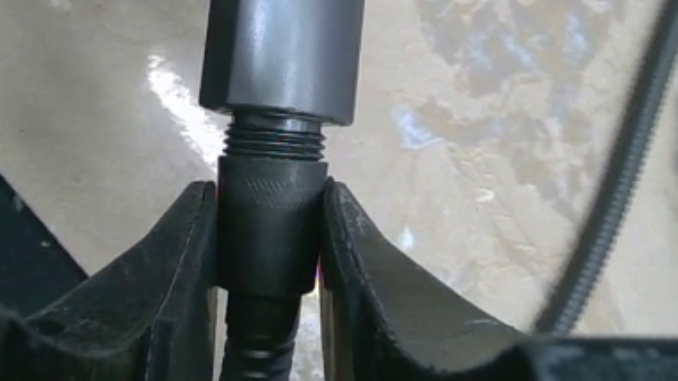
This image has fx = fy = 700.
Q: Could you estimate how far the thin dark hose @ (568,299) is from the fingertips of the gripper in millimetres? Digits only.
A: 230
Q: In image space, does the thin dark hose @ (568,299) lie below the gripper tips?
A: yes
